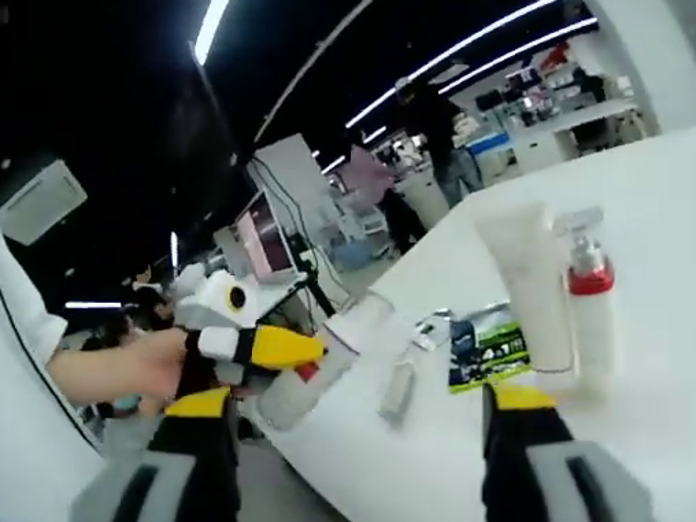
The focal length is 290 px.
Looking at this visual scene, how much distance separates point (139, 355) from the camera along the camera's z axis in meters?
0.21

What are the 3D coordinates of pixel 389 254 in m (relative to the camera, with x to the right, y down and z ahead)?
(0.553, -0.092, 3.791)

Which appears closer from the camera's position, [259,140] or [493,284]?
[493,284]

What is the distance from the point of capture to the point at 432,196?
2790mm

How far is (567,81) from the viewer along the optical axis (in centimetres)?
250.9

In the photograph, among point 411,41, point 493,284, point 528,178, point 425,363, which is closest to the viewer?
point 425,363

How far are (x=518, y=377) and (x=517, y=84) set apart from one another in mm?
5049

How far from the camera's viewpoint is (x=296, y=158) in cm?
481.6

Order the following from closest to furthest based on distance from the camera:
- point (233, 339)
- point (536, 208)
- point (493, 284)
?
point (536, 208) → point (233, 339) → point (493, 284)

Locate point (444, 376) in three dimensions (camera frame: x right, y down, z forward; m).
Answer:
(0.122, 0.146, 0.330)

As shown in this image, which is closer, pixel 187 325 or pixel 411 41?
pixel 187 325

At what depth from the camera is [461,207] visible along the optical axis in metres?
1.05

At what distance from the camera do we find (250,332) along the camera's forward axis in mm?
188

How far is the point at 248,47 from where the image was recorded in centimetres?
211.1

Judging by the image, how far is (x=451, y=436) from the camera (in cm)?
23.7

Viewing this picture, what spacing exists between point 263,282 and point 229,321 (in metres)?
0.70

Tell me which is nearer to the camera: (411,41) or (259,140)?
(411,41)

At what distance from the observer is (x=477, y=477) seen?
176 millimetres

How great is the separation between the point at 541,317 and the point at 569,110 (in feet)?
12.49

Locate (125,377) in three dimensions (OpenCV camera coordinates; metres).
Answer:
(-0.218, 0.112, 0.200)

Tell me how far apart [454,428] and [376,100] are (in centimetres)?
559.3

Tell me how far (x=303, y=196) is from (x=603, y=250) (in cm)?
481.5

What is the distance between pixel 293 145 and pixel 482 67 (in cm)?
392.7
